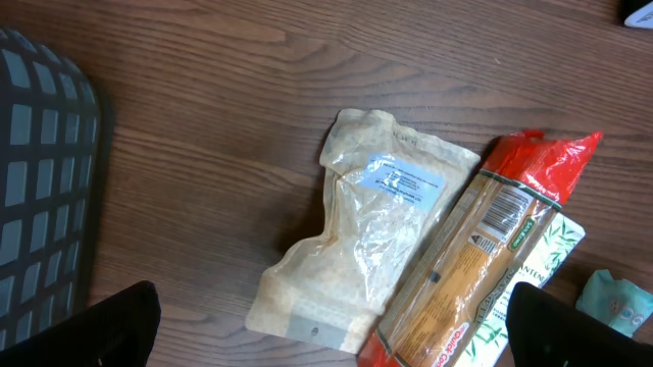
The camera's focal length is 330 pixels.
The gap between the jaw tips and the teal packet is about thirty-six centimetres.
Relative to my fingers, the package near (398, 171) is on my right.
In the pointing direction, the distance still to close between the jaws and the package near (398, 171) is nineteen centimetres.
